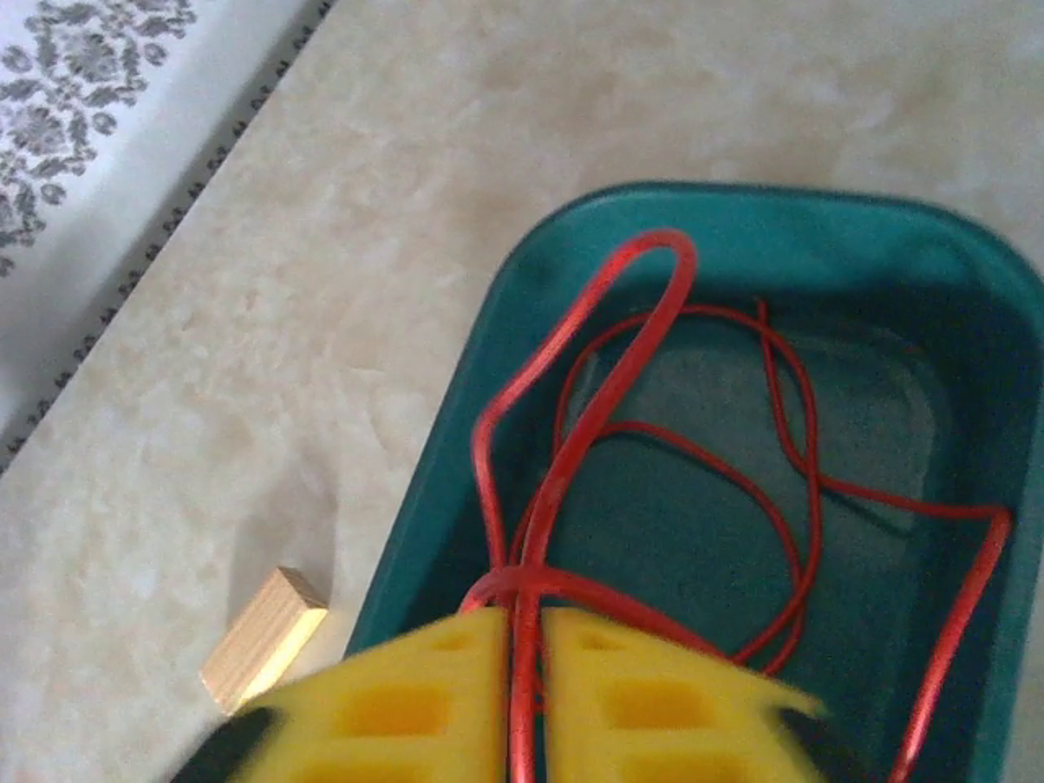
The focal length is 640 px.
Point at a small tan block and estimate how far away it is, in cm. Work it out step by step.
Pixel: (269, 632)
Endpoints: (216, 701), (308, 584)
Span in the image = sqrt((308 - 216)^2 + (701 - 584)^2) = 149 px
Physical span: about 6.3 cm
Depth = focal length * physical span / span in the image = 640 * 6.3 / 149 = 27.1 cm
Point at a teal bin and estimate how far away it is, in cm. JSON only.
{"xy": [911, 314], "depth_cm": 20.8}
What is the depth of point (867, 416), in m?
0.22
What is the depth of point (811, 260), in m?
0.21
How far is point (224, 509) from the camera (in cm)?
33.2
